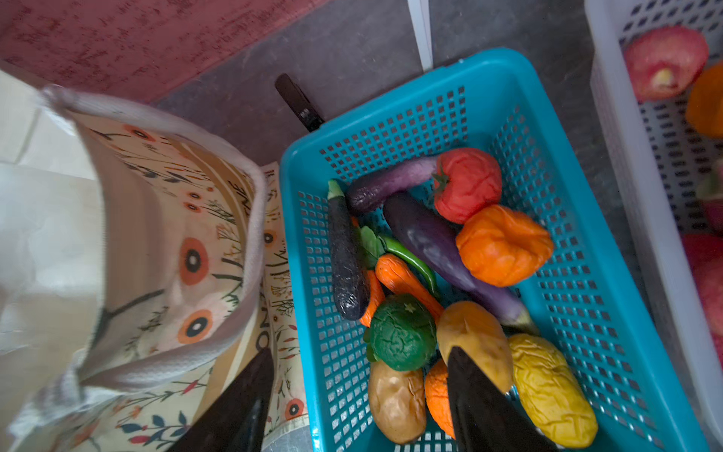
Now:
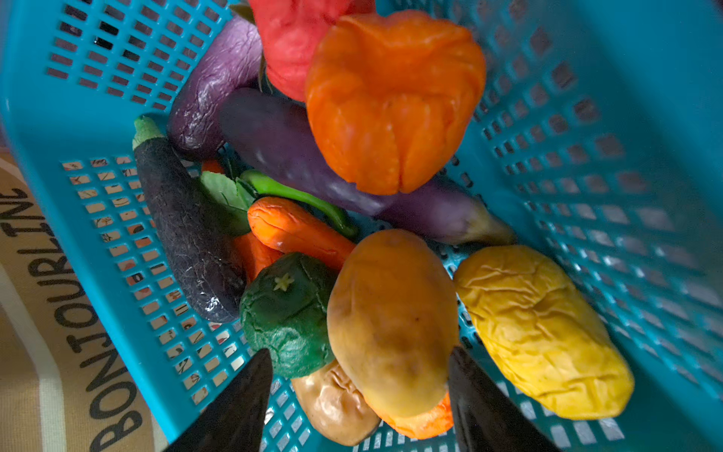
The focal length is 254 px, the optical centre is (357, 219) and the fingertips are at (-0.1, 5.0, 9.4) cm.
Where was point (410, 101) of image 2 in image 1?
[524, 252]
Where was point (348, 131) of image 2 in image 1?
[493, 252]
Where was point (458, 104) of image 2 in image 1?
[540, 260]
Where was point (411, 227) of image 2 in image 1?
[485, 305]
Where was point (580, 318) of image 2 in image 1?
[574, 383]
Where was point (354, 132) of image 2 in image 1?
[497, 254]
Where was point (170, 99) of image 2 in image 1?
[350, 176]
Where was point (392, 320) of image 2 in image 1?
[489, 343]
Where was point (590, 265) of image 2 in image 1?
[584, 359]
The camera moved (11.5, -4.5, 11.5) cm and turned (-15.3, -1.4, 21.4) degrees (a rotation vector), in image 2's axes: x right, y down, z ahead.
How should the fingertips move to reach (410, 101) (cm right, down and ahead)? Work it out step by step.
In image 1: (524, 252)
Lens distortion: small
Without the rotation = (524, 252) rotated by (15.3, 1.4, -21.4) degrees = (527, 117)
Disparity in x = 527 - 410 = 117 px
Pixels from centre = 527 - 357 = 170 px
Depth = (focal length * move right - pixels from centre * move ahead) / disparity = (254 * 11.5 - 170 * 11.5) / 117 = (2921 - 1955) / 117 = 966 / 117 = 8.3 cm
Right of the camera ≈ 1.7 cm
Down from the camera ≈ -3.6 cm
Offset = (right, down, depth) - fingertips = (1.7, -3.6, 8.3) - (-0.1, 5.0, 9.4) = (1.8, -8.6, -1.1) cm
Between the fingers? no
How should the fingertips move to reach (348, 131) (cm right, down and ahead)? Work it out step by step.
In image 1: (493, 252)
Lens distortion: small
Without the rotation = (493, 252) rotated by (15.3, 1.4, -21.4) degrees = (495, 130)
Disparity in x = 495 - 348 = 147 px
Pixels from centre = 495 - 357 = 138 px
Depth = (focal length * move right - pixels from centre * move ahead) / disparity = (254 * 11.5 - 138 * 11.5) / 147 = (2921 - 1587) / 147 = 1334 / 147 = 9.1 cm
Right of the camera ≈ -0.3 cm
Down from the camera ≈ -2.9 cm
Offset = (right, down, depth) - fingertips = (-0.3, -2.9, 9.1) - (-0.1, 5.0, 9.4) = (-0.2, -7.9, -0.3) cm
Between the fingers? no
